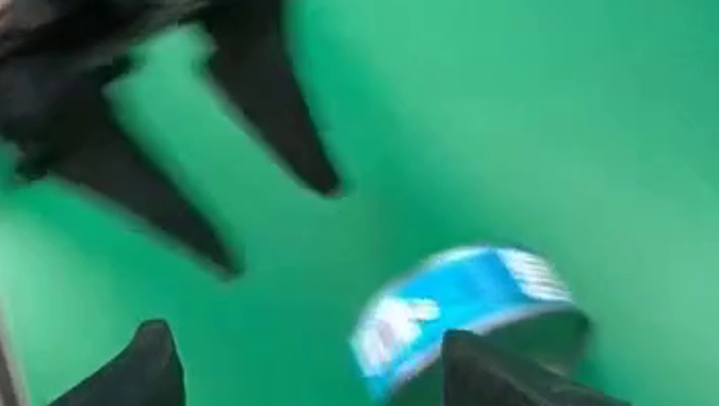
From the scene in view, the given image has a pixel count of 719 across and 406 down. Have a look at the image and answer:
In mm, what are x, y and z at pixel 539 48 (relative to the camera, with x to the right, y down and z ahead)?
(90, -79, 366)

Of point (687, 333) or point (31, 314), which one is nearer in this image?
point (687, 333)

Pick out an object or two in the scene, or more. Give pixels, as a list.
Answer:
- can (466, 325)

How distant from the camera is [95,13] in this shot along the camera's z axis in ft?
0.627

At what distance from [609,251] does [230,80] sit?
0.178 meters

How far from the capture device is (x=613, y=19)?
0.355 metres

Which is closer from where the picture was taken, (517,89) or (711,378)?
(711,378)

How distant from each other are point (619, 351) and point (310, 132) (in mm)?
158

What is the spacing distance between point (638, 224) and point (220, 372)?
21.9 cm

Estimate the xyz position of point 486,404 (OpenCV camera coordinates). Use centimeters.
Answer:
(1.7, 2.7, 9.1)

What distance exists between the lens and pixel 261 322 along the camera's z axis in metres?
0.362

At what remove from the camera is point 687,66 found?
32.8 centimetres

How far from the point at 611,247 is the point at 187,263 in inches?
9.37

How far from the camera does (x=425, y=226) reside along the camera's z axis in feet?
1.136

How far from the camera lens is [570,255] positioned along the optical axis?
1.016ft

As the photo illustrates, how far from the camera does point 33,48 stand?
17.5 centimetres

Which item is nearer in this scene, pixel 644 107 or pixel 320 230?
pixel 644 107

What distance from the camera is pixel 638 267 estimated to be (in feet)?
0.971
